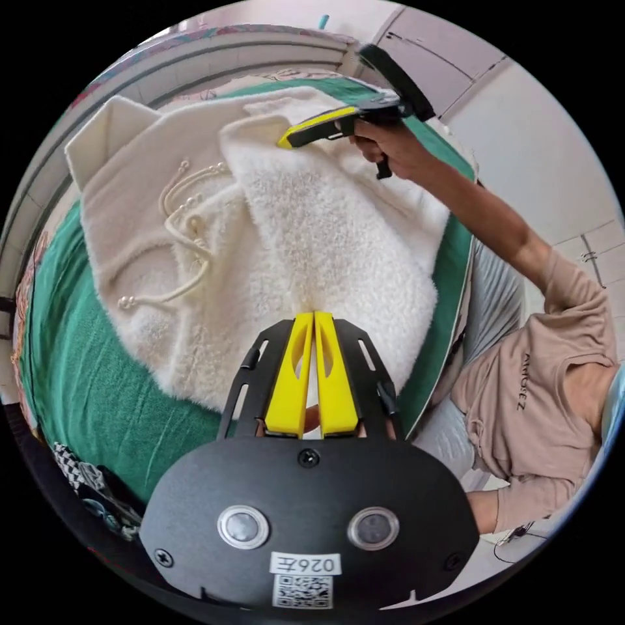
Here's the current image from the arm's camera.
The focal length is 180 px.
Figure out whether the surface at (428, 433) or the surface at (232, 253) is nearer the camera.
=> surface at (232, 253)
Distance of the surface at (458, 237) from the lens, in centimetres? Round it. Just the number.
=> 33
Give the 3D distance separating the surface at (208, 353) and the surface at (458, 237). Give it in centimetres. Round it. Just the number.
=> 53
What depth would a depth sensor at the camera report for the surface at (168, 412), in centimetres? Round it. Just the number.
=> 16
